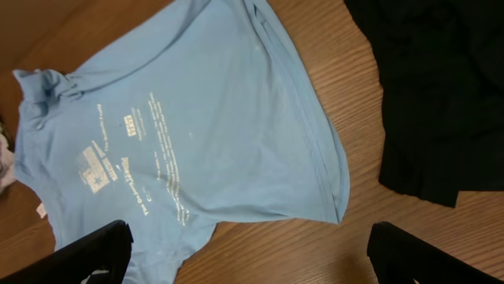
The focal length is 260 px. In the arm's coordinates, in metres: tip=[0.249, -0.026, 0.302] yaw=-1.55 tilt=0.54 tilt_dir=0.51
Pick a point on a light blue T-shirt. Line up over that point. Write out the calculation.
Light blue T-shirt: pixel (179, 140)
Where the gripper would land: (305, 172)
Gap right in the picture ≈ -0.223 m
Gap up in the picture ≈ 0.049 m
Picture right, in the arm's axes = (cos(yaw), sin(yaw)) = (cos(-1.55), sin(-1.55)) = (0.021, -1.000)
Picture up, in the arm's axes = (-sin(yaw), cos(yaw)) = (1.000, 0.021)
Move = gap right * picture right + gap up * picture up = -0.223 * (0.021, -1.000) + 0.049 * (1.000, 0.021) = (0.044, 0.224) m
New position = tip + move = (0.249, -0.026) + (0.044, 0.224) = (0.293, 0.198) m
Distance to move = sqrt(0.044^2 + 0.224^2) = 0.228 m
Lined up before moving (within 0.02 m)? 0.228 >= 0.02, so no
